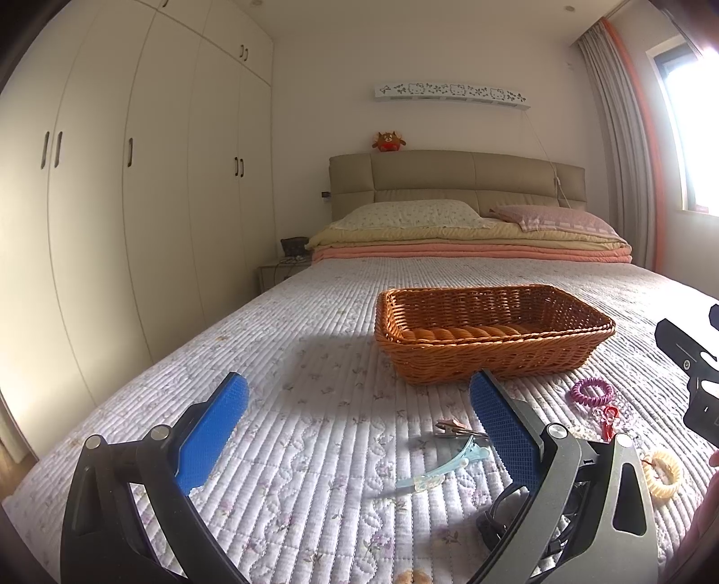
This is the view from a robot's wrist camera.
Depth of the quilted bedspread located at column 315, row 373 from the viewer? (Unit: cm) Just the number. 31.4
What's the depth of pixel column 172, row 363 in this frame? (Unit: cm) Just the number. 33.0
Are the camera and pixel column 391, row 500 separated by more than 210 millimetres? no
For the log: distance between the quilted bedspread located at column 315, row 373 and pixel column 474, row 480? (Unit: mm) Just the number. 214
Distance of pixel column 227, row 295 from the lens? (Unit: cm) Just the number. 148.8
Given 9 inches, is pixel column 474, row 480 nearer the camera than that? yes
